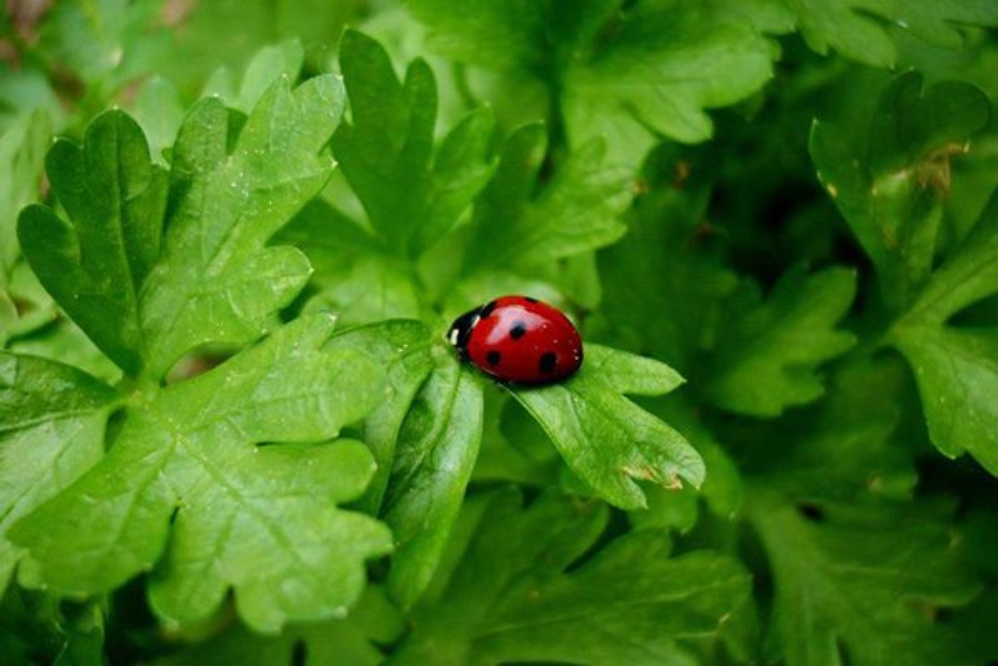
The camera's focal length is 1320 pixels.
Along whichever side is longest, how long is the dark green leaf at x=431, y=472 (centimeters)?
around 1.4 cm
I want to know how far the green leaf at x=227, y=490 is from the camera. In centimeters, please.
around 6.7 cm
the depth at the ladybug's red shell (centimeters)?
around 7.4 cm
Report the depth value at the dark green leaf at x=431, y=472. In centimeters, please.
around 7.1 cm
What's the as-the-crow-flies distance from the green leaf at x=227, y=490 to the ladybug's red shell at x=519, y=340 (centimeters)?
around 1.8 cm
